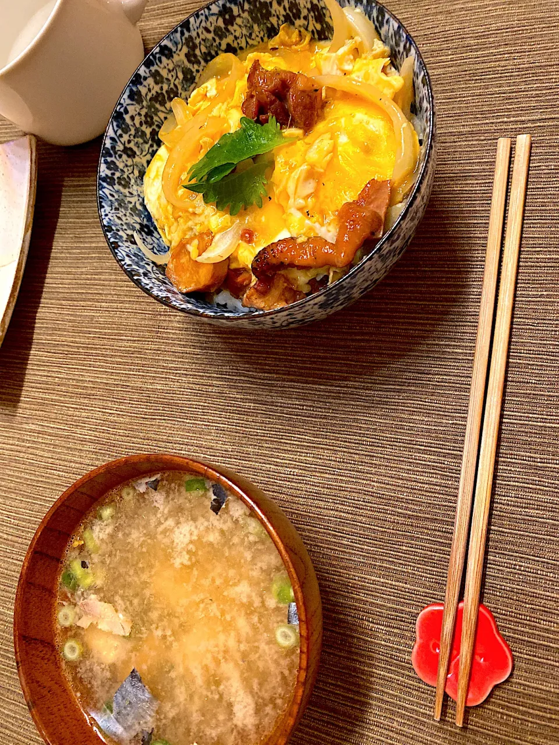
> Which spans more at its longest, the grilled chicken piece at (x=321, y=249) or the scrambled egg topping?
scrambled egg topping
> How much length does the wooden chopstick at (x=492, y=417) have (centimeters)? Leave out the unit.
20
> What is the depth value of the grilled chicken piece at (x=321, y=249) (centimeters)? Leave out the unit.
30
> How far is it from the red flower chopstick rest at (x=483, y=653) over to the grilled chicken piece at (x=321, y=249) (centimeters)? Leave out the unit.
14
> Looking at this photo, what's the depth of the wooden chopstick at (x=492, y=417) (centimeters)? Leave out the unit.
30
